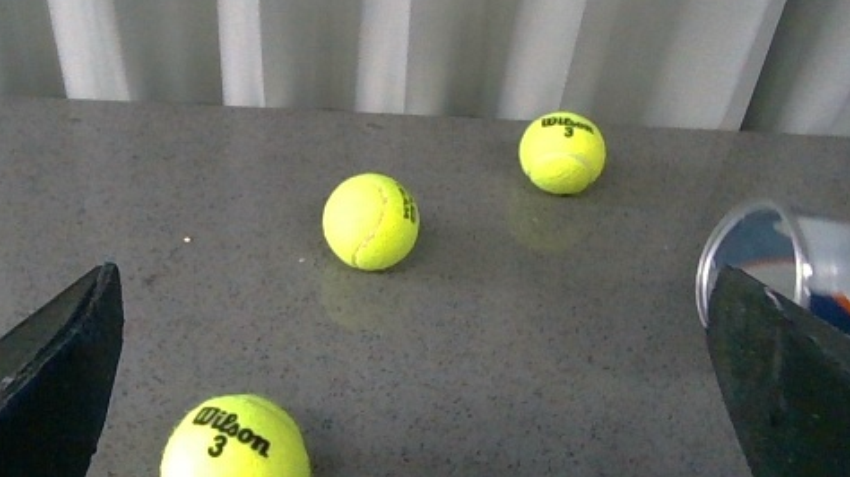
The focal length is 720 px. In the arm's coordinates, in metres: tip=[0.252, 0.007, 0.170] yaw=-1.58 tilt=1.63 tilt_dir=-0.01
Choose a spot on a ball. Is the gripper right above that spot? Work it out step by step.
Ball: pixel (234, 461)
Where the gripper would land: below the picture
Gap right in the picture ~ -0.050 m
Gap up in the picture ~ 0.135 m
Picture right, in the arm's axes = (cos(yaw), sin(yaw)) = (cos(-1.58), sin(-1.58)) = (-0.009, -1.000)
Picture up, in the arm's axes = (-sin(yaw), cos(yaw)) = (1.000, -0.009)
Move = gap right * picture right + gap up * picture up = -0.050 * (-0.009, -1.000) + 0.135 * (1.000, -0.009) = (0.135, 0.049) m
New position = tip + move = (0.252, 0.007) + (0.135, 0.049) = (0.387, 0.056) m
Length of the move = sqrt(0.135**2 + 0.049**2) = 0.144 m
Lined up (within 0.02 m)? 0.144 >= 0.02, so no
